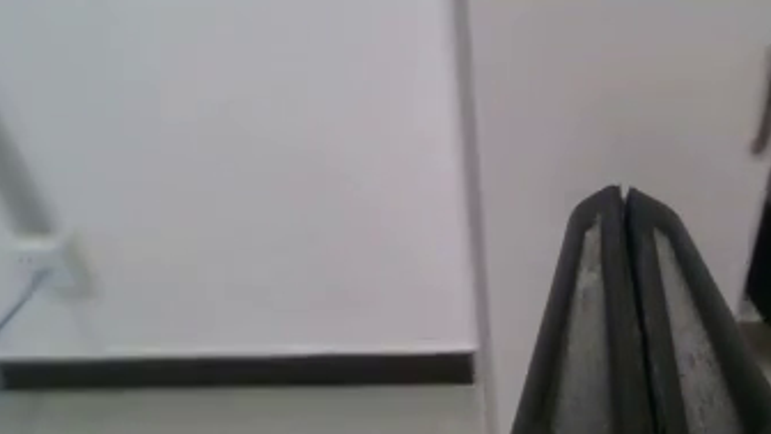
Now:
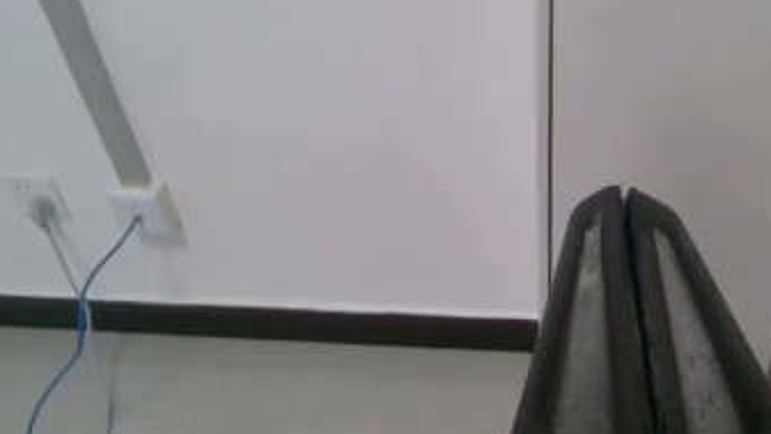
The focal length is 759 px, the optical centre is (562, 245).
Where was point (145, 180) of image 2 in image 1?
[46, 231]
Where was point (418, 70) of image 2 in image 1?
[337, 103]
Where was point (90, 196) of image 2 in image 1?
out of view
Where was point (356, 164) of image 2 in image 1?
[277, 203]
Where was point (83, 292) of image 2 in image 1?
out of view
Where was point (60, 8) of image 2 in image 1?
out of view
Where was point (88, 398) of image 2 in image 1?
out of view
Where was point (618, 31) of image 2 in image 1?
[537, 64]
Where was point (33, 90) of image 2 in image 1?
out of view
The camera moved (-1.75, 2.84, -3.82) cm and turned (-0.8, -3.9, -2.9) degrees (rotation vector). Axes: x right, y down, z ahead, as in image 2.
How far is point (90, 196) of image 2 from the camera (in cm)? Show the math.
Same point in image 1: out of view, so can't triangulate
Depth by eye ≈ 114.2 cm
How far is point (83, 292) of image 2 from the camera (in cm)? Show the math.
Same point in image 1: out of view, so can't triangulate
Depth by eye ≈ 125.3 cm
